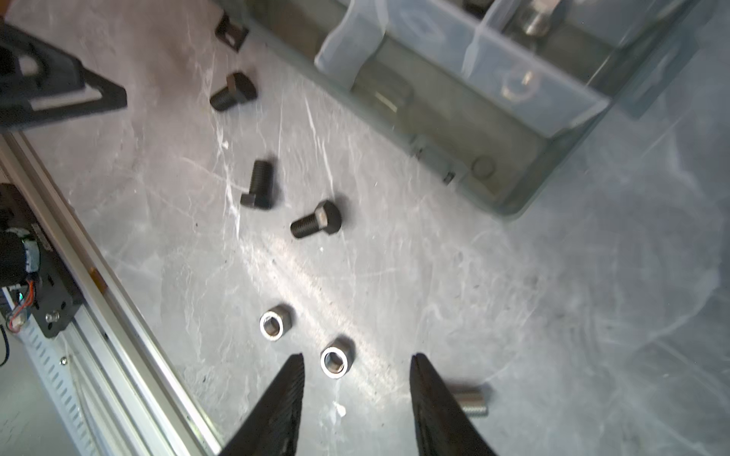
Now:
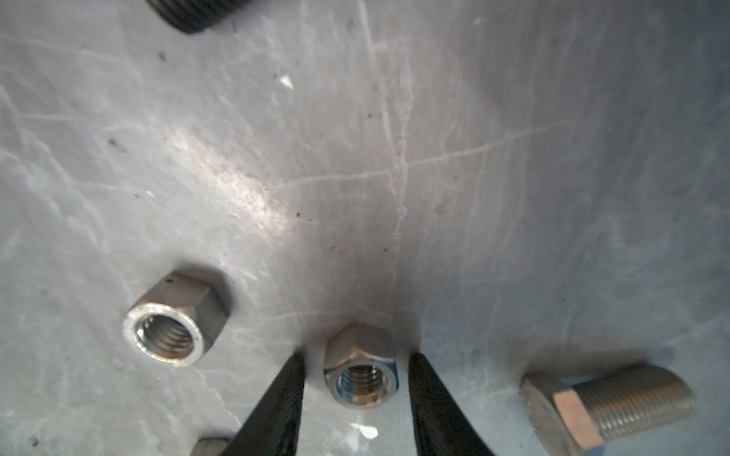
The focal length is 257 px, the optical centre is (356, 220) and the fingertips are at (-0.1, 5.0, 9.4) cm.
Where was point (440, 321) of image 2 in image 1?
[371, 344]
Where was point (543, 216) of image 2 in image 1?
[405, 300]
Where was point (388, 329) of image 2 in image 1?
[349, 344]
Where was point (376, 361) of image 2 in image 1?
[339, 352]
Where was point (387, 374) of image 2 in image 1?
[344, 360]
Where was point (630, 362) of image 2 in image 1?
[470, 388]
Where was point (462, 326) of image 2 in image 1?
[381, 349]
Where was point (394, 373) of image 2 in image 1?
[346, 359]
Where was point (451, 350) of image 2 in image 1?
[377, 362]
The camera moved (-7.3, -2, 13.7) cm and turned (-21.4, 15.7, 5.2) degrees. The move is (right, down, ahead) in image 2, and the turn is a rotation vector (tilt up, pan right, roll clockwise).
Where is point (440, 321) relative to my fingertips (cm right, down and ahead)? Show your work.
Match in image 1: (371, 344)
Lens distortion: small
With the camera's turn undone = (371, 344) rotated by (21.4, -15.7, -5.2) degrees = (307, 242)
Shift in x = 307 - 440 = -133 px
Pixels from centre = 307 - 356 = -49 px
Depth = (focal length * move right - pixels from centre * move ahead) / shift = (257 * (-7.3) - (-49) * 13.7) / (-133) = (-1876.1 - (-671.3)) / (-133) = -1204.8 / (-133) = 9.1 cm
Right of the camera: about 3.0 cm
Down from the camera: about 3.3 cm
From the fingertips = (right, down, depth) - fingertips = (3.0, 3.3, 9.1) - (-0.1, 5.0, 9.4) = (3.1, -1.7, -0.3) cm
Would the fingertips close on that exact spot? maybe
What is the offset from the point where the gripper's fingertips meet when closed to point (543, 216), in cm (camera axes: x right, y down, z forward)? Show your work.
Match in image 1: (405, 300)
Lens distortion: small
With the camera's turn undone = (405, 300) rotated by (21.4, -15.7, -5.2) degrees = (335, 199)
Shift in x = 335 - 543 = -208 px
Pixels from centre = 335 - 356 = -21 px
Depth = (focal length * move right - pixels from centre * move ahead) / shift = (257 * (-7.3) - (-21) * 13.7) / (-208) = (-1876.1 - (-287.7)) / (-208) = -1588.4 / (-208) = 7.6 cm
Right of the camera = (x - centre x) * depth / focal length = (543 - 356) * 7.6 / 257 = 5.5 cm
Down from the camera = (y - centre y) * depth / focal length = (216 - 220) * 7.6 / 257 = -0.1 cm
From the fingertips = (right, down, depth) - fingertips = (5.5, -0.1, 7.6) - (-0.1, 5.0, 9.4) = (5.6, -5.1, -1.8) cm
Would the fingertips close on that exact spot? no
